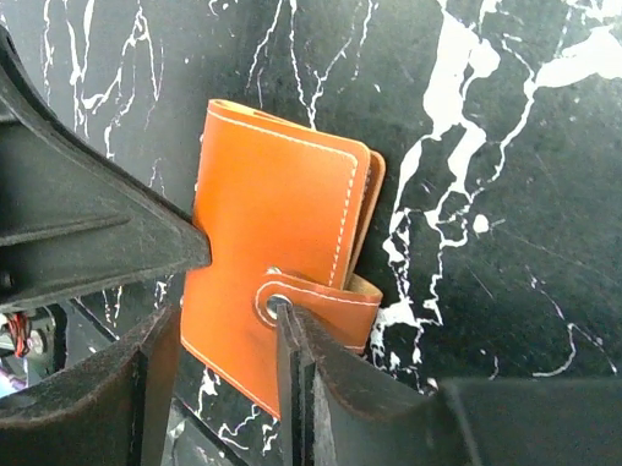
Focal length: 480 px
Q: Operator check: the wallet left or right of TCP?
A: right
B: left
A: A: right
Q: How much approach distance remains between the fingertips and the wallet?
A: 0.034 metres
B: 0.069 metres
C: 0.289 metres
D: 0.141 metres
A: A: 0.034 metres
